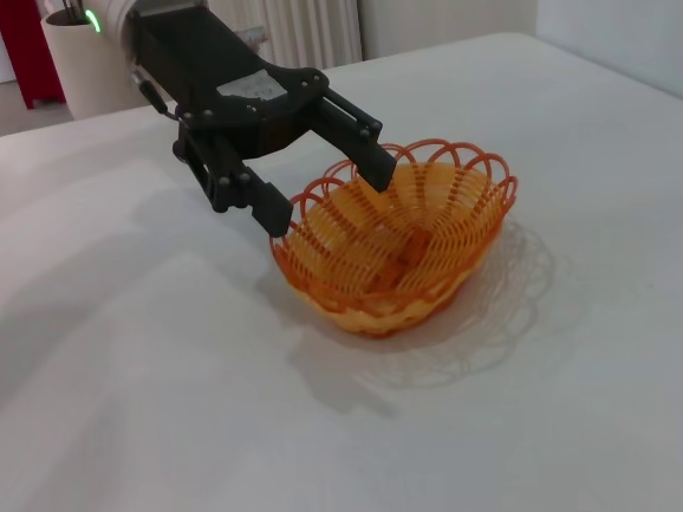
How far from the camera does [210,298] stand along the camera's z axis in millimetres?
437

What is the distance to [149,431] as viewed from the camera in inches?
13.63

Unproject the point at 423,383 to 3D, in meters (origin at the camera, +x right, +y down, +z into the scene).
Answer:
(0.040, 0.063, 0.350)

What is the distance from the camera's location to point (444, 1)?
115.4 cm

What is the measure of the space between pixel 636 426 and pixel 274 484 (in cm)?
15.9

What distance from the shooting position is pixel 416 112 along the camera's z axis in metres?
0.656

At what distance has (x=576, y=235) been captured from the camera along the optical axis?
1.469 ft

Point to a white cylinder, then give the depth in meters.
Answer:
[85,64], 1.847 meters

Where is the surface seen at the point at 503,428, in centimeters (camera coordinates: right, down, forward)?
(7.3, 7.7, 31.9)

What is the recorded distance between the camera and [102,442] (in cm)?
34.3

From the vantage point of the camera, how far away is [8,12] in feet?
8.071

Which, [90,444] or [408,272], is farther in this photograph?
[408,272]

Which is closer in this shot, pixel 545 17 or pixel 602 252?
pixel 602 252

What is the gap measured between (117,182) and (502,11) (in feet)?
2.050

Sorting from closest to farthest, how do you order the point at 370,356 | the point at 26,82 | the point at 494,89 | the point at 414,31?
the point at 370,356 → the point at 494,89 → the point at 414,31 → the point at 26,82

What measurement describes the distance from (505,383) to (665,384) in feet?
0.238

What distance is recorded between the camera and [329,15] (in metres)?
1.490

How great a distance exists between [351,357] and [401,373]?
2.9 centimetres
